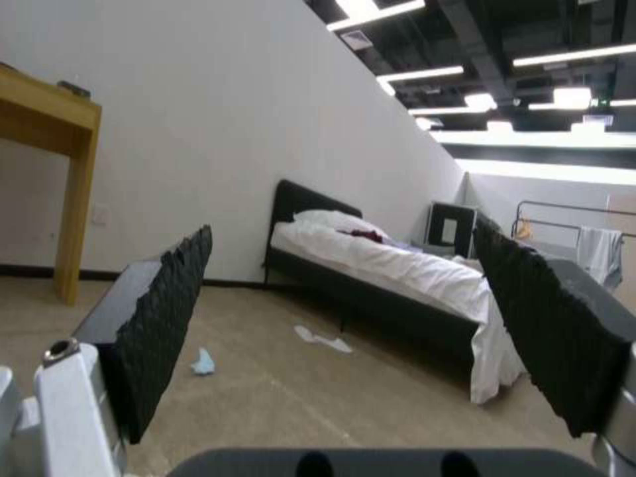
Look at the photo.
Q1. So how far away from us is the pale blue tissue seen at column 205, row 363 in this picture? (Unit: meters) Digits only.
A1. 1.39

Q2. depth check: the spot at column 299, row 226 vs the bed seen at column 397, row 271, which is farther
A2. spot at column 299, row 226

Q3. distance from camera to the spot at column 418, row 321? (Unit: meters) Digits only.
A3. 2.12

Q4. the spot at column 554, row 63 further from lens than the spot at column 346, row 165
(Y/N)
A4. Y

Q5. distance camera the spot at column 238, row 436
(Unit: meters) Digits only.
A5. 1.06

Q6. which is deeper the spot at column 356, row 434 or the spot at column 154, row 138
A6. spot at column 154, row 138

Q7. Distance from the spot at column 554, row 63 to the bed seen at column 397, row 271? (Unit: meters) Digits only.
A7. 5.76

